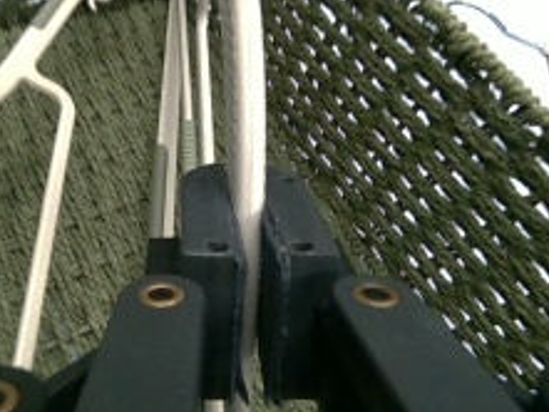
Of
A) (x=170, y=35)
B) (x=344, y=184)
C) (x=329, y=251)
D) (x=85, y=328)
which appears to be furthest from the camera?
(x=170, y=35)

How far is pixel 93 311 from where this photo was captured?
0.711 ft

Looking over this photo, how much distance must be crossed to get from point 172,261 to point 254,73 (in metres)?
0.03

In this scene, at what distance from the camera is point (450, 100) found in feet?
0.67

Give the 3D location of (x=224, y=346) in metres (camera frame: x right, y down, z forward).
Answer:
(-0.008, 0.021, 0.081)

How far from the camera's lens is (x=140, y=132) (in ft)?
0.88

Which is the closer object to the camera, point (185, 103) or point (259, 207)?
point (259, 207)

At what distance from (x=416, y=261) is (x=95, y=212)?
14.4 cm

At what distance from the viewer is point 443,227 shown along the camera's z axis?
23.0 centimetres

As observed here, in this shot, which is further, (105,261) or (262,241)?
(105,261)

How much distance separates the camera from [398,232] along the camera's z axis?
0.25 meters

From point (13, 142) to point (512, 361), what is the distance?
9.19 inches

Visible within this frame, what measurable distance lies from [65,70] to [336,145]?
0.15 metres

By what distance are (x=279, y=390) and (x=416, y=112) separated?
16.1 cm

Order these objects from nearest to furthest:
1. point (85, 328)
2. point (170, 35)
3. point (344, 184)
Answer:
point (85, 328) → point (344, 184) → point (170, 35)

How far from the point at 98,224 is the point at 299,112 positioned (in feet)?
0.38

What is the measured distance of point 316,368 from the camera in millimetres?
81

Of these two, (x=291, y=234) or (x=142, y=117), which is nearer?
(x=291, y=234)

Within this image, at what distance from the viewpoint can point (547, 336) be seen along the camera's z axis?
0.21 meters

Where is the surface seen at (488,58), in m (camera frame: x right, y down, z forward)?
(0.069, -0.049, 0.189)

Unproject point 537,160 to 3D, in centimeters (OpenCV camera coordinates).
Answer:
(8.3, -1.5, 18.8)

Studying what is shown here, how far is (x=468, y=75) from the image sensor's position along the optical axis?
0.20 m

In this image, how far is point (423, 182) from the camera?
0.23 m
